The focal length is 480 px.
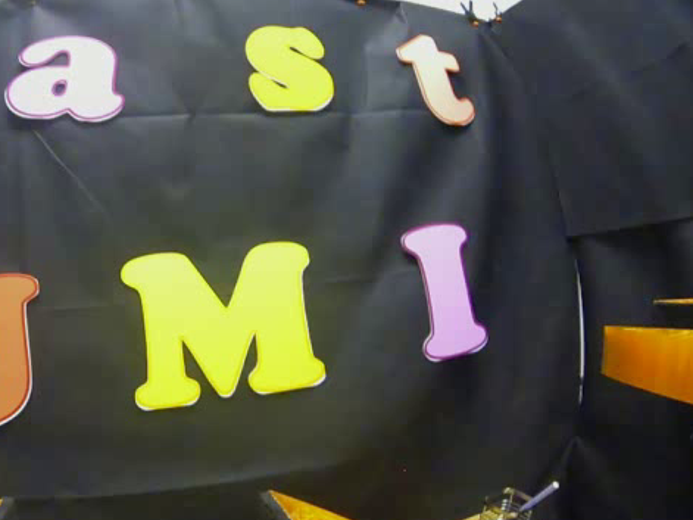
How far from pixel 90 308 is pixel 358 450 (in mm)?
546

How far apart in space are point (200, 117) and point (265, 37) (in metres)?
0.267

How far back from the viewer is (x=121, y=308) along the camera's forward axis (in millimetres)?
640

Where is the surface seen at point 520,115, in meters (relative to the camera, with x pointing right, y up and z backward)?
(0.494, 0.417, -1.141)

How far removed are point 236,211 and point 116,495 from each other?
1.853 feet

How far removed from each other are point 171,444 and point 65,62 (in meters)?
0.772

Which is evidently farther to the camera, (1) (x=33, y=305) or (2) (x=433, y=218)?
(2) (x=433, y=218)

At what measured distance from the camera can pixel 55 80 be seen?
2.105 feet

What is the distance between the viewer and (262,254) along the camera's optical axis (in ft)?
2.454

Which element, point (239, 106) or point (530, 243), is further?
point (530, 243)

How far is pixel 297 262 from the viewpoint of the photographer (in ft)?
2.544

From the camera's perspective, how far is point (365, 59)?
941 millimetres

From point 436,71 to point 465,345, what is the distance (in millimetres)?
682

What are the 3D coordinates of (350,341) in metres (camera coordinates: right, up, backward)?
(0.011, -0.155, -0.808)

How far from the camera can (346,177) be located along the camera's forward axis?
862 millimetres

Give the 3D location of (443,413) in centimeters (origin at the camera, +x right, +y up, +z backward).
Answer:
(21.7, -32.9, -90.0)

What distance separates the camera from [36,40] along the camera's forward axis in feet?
2.077

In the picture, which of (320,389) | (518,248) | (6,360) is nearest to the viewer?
(6,360)

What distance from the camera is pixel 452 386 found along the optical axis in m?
0.913

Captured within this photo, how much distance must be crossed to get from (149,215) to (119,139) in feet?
0.515

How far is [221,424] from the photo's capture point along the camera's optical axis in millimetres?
683

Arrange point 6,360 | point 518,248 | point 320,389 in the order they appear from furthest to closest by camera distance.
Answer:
point 518,248 → point 320,389 → point 6,360

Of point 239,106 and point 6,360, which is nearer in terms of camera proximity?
point 6,360
